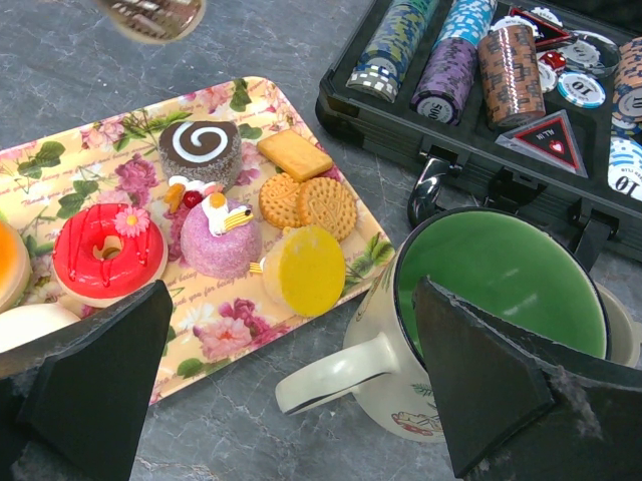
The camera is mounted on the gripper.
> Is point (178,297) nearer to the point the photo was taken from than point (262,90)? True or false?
true
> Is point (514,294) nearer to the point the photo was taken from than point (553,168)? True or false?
true
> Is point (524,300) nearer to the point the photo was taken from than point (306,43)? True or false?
true
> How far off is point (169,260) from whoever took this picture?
About 11.4 inches from the camera.
